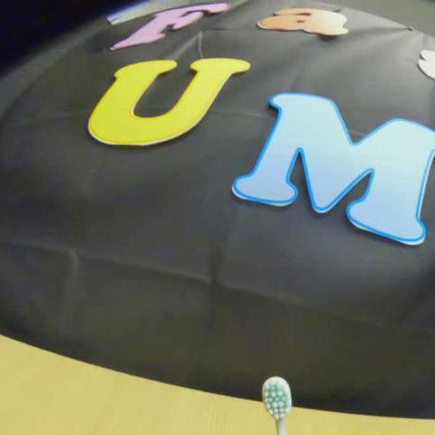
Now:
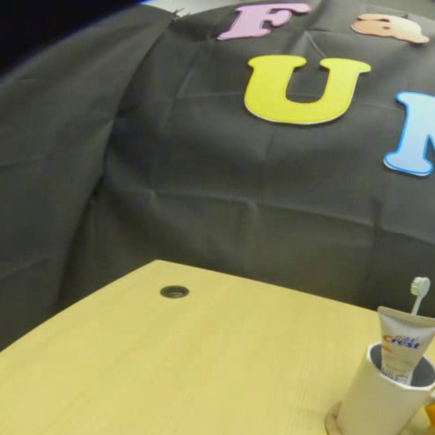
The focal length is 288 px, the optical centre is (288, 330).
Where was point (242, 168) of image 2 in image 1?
[65, 210]
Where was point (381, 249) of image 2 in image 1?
[220, 311]
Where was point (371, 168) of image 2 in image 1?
[216, 200]
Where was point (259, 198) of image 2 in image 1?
[78, 249]
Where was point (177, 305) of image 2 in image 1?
out of view
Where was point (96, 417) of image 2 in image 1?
out of view
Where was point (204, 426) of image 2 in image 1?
out of view
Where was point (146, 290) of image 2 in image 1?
out of view
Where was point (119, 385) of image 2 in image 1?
out of view
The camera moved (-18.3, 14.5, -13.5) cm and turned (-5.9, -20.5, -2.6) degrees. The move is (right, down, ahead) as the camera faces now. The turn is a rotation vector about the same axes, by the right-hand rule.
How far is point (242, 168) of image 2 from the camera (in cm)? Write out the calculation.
Same point in image 1: (65, 210)
Lens distortion: too large to triangulate
Depth ≈ 72.3 cm
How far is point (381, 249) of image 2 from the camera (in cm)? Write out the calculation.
Same point in image 1: (220, 311)
Lens distortion: too large to triangulate
Depth ≈ 74.7 cm
